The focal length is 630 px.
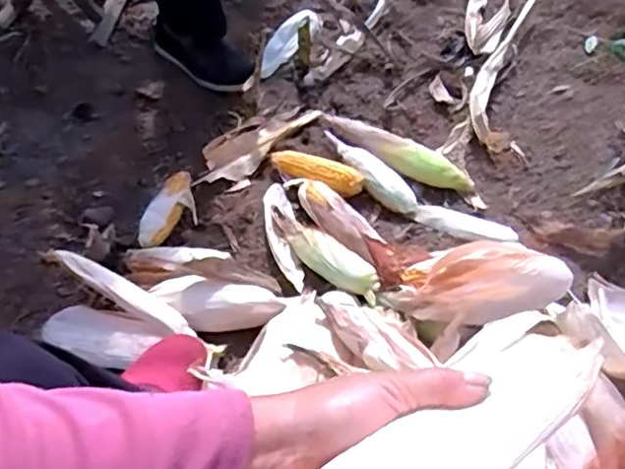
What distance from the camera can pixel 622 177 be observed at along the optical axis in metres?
1.034

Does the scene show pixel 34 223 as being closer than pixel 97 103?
Yes

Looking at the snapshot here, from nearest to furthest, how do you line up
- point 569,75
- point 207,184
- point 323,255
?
point 323,255 < point 207,184 < point 569,75

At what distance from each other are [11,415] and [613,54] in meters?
1.285

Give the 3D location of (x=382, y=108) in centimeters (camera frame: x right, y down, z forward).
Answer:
(13.3, -23.8, 118.7)

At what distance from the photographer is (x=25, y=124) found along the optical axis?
1.163 meters

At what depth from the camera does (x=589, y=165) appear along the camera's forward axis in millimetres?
1061

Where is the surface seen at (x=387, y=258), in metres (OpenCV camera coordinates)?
(0.103, 0.033, 0.858)

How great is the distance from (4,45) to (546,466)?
1.200m

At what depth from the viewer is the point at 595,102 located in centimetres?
115.4

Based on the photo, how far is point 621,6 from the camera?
4.512 feet

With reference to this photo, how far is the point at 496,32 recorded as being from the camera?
4.326 ft

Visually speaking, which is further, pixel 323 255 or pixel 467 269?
pixel 323 255

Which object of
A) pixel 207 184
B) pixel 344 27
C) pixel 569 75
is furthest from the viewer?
pixel 344 27

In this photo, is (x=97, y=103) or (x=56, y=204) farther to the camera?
(x=97, y=103)

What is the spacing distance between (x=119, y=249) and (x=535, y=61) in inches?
35.60

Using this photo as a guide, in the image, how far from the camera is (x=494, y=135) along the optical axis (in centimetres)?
108.8

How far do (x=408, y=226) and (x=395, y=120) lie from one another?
0.884 feet

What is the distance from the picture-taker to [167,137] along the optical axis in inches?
45.74

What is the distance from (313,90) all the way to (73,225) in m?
0.538

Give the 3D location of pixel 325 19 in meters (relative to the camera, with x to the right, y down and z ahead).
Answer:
(0.029, -0.495, 1.438)

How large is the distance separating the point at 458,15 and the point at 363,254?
2.373ft

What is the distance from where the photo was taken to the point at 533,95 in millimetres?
1208
